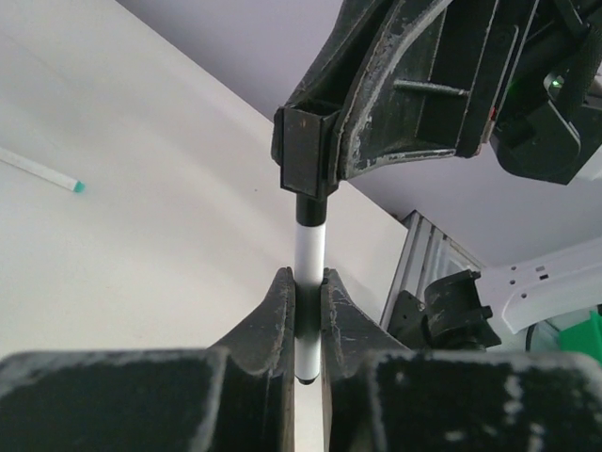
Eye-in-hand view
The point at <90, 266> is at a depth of 400 mm.
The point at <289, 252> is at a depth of 542 mm.
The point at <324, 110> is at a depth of 103 mm.
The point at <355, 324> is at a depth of 91 mm.
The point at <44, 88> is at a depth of 498 mm.
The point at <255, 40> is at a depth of 684 mm.
